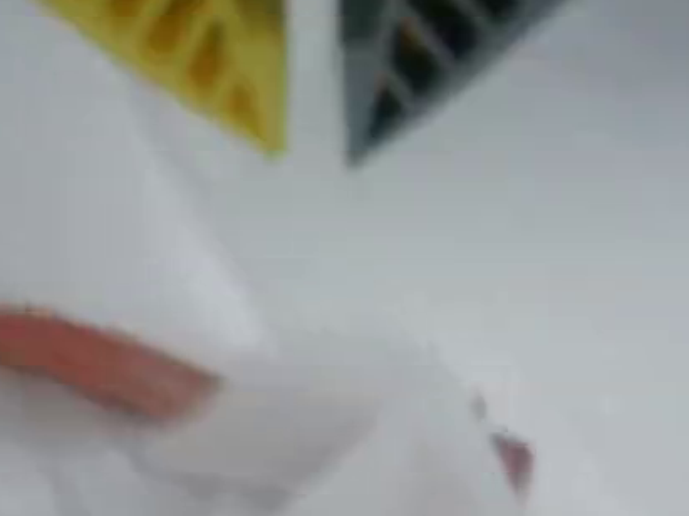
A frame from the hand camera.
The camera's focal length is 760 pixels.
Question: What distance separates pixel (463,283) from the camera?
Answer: About 20.2 centimeters from the camera.

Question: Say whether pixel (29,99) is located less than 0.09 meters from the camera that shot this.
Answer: no

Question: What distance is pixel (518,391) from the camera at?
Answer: 21.7 centimeters from the camera.

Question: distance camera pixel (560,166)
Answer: Looks like 18.8 centimeters.

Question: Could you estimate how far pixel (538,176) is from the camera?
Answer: Close to 18.9 centimeters.

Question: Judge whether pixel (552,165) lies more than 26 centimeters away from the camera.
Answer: no

